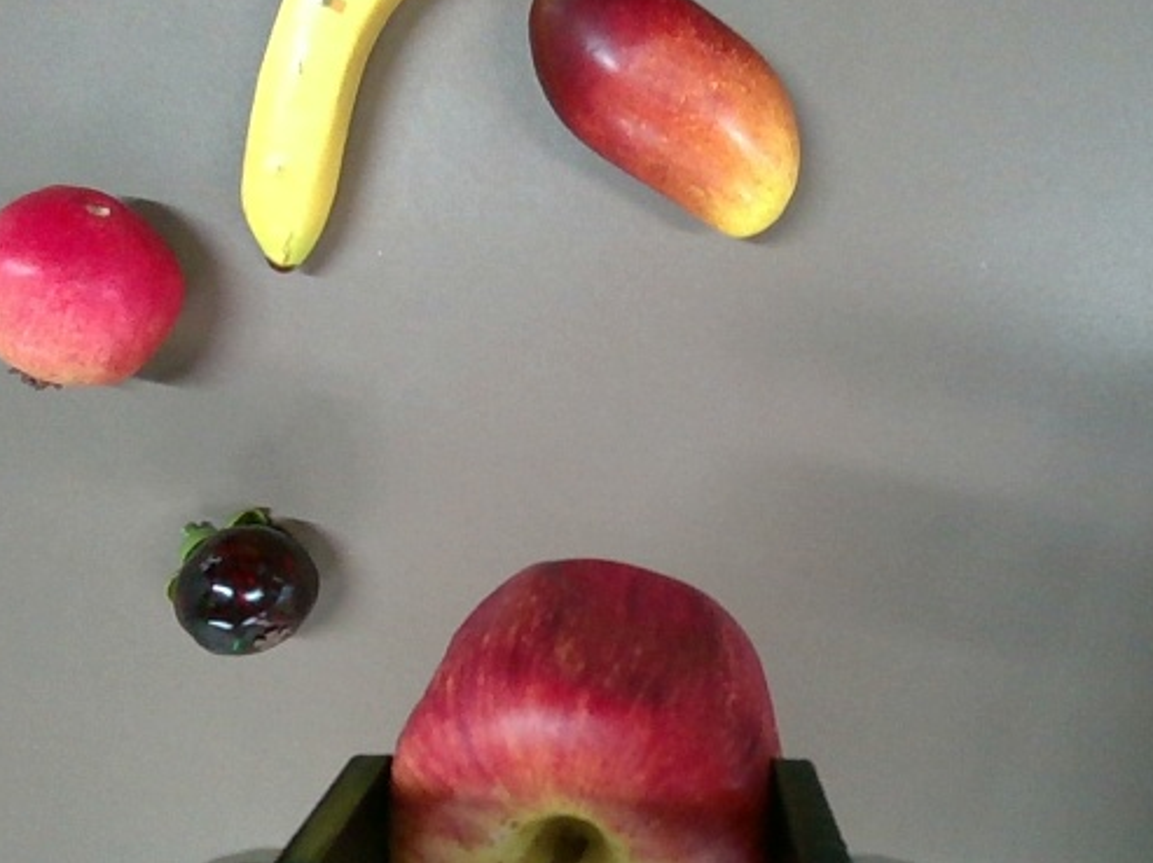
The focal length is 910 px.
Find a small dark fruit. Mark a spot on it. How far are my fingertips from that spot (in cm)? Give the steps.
Where the fingertips would meet: pixel (579, 827), depth ≈ 16.4 cm
Small dark fruit: pixel (246, 583), depth ≈ 39.4 cm
Ahead = object depth − fingertip depth = 39.4 − 16.4 = 23.0 cm
Right of the fingertips ≈ -16.0 cm
Down from the fingertips ≈ -1.9 cm
Total distance = √(ahead² + right² + down²) = √(23.0² + (-16.0)² + (-1.9)²) = 28.1 cm
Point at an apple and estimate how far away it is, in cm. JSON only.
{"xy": [581, 709], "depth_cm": 13.2}
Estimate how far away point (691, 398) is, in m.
0.405
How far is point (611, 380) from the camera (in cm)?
40.5
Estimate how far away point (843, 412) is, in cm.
40.2
